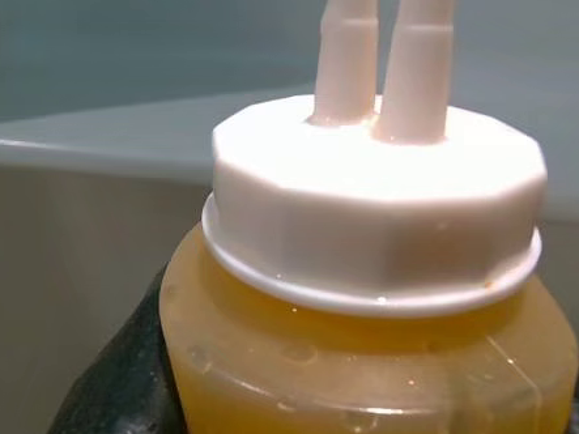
Operator: What's the 3D distance the spot at pixel column 467, row 297 to the spot at pixel column 373, row 251? (in cm) Reply in plain English.
Robot: Approximately 1.3 cm.
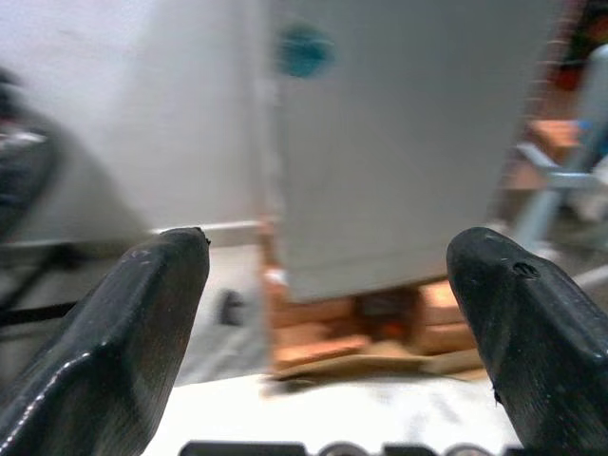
Operator: What's the 3D distance the spot at pixel column 127, row 266 to the spot at pixel column 289, row 95? (in cm) Reply in plain English.
Robot: Approximately 52.8 cm.
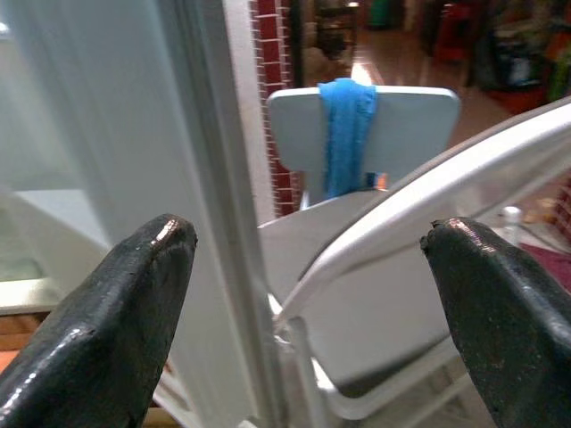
Operator: What's the 3D distance the spot at pixel column 278, row 53 to the spot at pixel column 498, row 364? (in cm) Reply in plain English.
Robot: Approximately 93.7 cm.
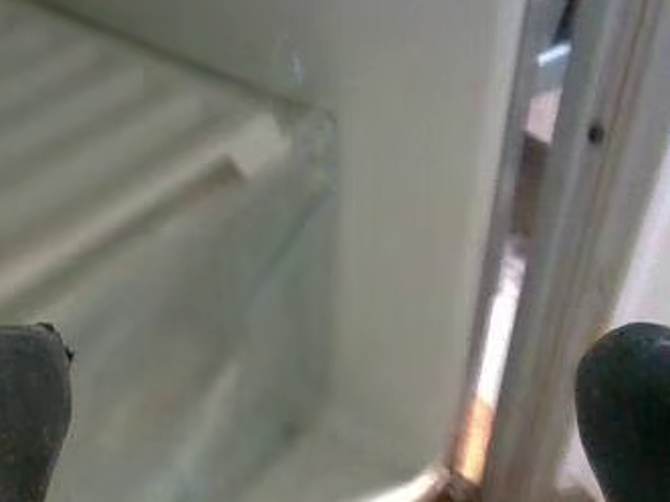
Operator: What's the 3D distance the spot at pixel column 136, row 59 to the spot at pixel column 652, row 174? (in cm) Reply in plain English.
Robot: Approximately 21.7 cm.
